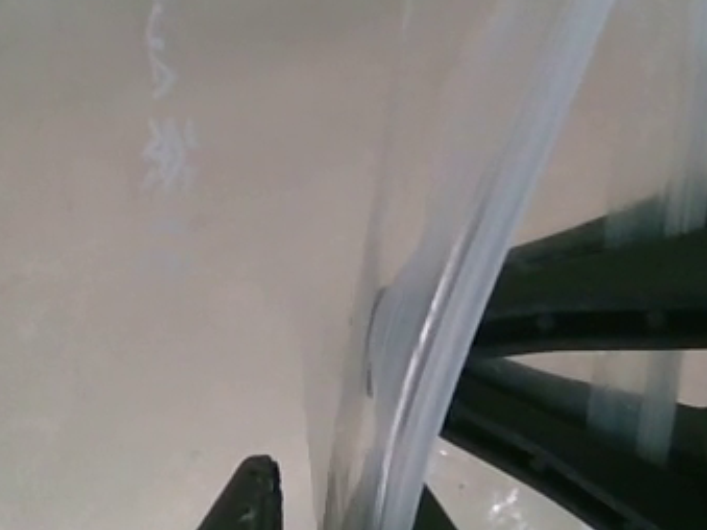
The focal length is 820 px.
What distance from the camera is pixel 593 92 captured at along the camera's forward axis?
369 mm

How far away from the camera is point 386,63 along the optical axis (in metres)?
0.305

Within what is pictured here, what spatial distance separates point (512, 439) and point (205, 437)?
146 mm

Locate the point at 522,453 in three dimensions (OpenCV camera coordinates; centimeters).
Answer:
(2.9, 3.2, 14.5)

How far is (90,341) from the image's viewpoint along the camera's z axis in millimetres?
245

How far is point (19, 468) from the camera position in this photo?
0.234 metres

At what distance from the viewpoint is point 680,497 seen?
0.131 meters

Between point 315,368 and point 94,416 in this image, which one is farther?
point 315,368

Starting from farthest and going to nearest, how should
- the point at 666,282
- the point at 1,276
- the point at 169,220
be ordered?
1. the point at 169,220
2. the point at 1,276
3. the point at 666,282

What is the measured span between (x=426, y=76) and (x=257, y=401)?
0.502 ft

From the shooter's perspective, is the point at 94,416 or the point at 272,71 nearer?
the point at 94,416

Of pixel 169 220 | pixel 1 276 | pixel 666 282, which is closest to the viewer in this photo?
pixel 666 282

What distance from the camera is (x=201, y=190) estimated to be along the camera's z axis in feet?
0.865

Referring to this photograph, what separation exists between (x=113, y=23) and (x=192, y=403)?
0.123 metres

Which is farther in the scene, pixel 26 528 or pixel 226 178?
pixel 226 178

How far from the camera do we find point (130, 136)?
0.250 metres

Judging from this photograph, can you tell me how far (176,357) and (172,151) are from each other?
2.60 inches

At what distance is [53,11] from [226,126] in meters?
0.065

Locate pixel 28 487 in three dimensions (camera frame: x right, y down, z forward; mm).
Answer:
(-95, 65, 235)

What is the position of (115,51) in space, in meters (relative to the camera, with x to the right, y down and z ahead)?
(-0.074, -0.067, 0.247)

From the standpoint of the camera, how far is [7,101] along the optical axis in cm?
23.0

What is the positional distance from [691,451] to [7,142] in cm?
19.3

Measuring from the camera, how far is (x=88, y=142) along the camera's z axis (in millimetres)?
243
